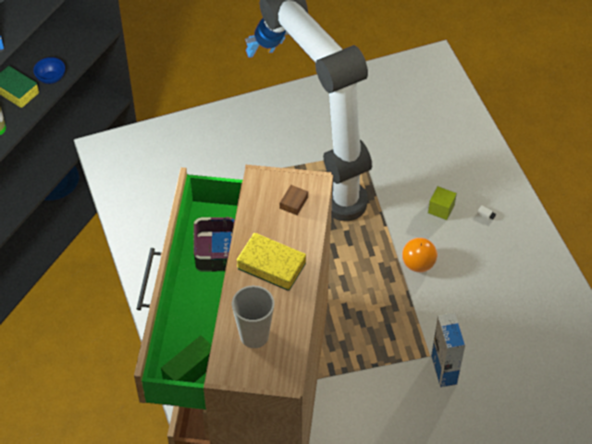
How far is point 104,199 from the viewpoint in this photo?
322.4 cm

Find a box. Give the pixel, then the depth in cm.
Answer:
[448,350], 278.7 cm

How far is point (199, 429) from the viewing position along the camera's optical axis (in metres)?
2.716

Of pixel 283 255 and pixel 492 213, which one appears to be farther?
pixel 492 213

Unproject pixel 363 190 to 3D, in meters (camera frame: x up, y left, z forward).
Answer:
(0.077, -0.165, 3.196)

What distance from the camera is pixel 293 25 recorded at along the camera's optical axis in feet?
9.868

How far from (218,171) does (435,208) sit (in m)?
0.545

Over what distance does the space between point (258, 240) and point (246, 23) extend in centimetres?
216.2

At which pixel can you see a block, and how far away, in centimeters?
(189, 363), 247.4 centimeters

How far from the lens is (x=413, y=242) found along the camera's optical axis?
3063 millimetres

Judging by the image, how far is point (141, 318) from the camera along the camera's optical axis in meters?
3.025

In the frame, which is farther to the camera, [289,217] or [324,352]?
[324,352]

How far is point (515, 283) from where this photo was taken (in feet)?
10.112

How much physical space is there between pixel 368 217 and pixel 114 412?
1.005 m

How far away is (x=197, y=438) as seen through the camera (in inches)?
106.45

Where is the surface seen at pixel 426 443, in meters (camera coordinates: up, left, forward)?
(-0.478, -0.282, 2.841)

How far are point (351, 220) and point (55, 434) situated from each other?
109.9 centimetres

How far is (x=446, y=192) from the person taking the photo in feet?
10.411

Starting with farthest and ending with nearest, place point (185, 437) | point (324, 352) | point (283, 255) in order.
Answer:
point (324, 352) → point (185, 437) → point (283, 255)
